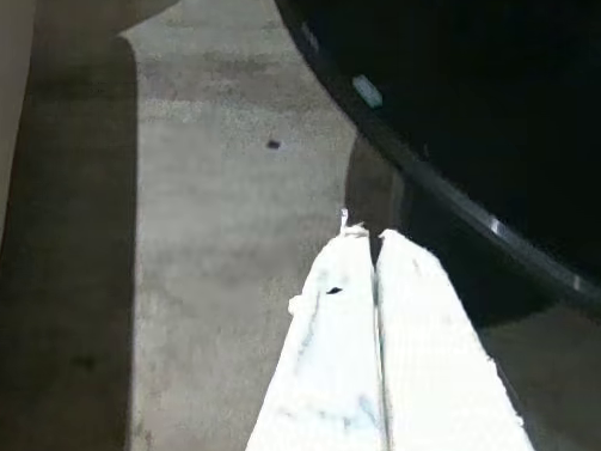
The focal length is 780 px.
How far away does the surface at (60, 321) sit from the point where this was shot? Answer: Looks like 0.86 m.
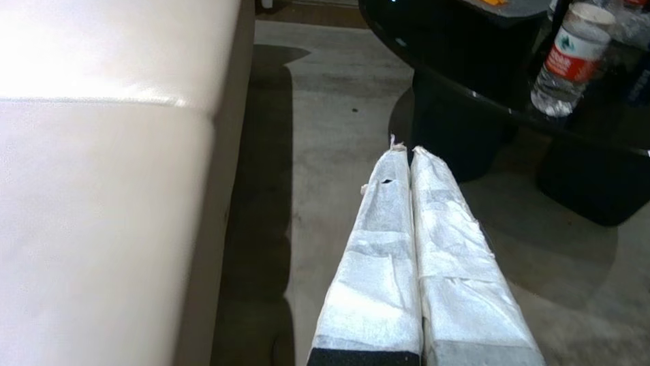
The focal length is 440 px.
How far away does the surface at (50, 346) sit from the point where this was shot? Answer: Looks like 0.33 m.
